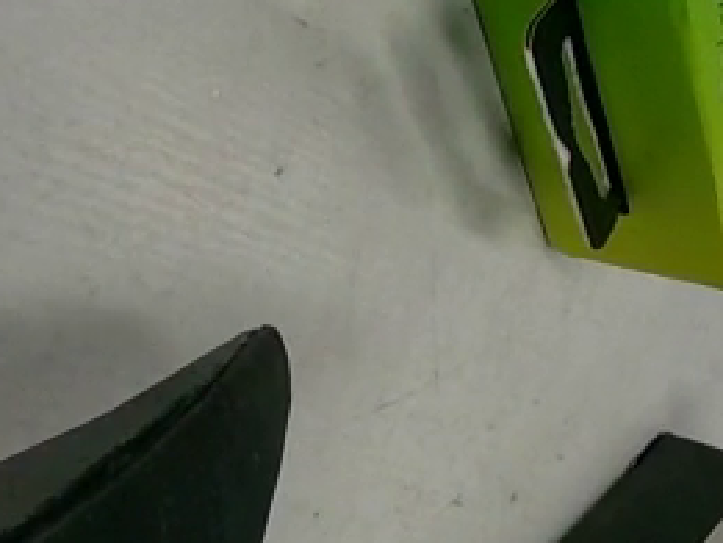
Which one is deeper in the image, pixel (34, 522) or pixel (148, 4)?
pixel (148, 4)
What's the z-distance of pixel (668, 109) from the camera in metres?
0.206
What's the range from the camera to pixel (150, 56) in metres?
0.177
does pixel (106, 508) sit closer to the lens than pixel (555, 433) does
Yes
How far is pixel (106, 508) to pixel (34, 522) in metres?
0.007
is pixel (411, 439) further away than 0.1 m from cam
Yes
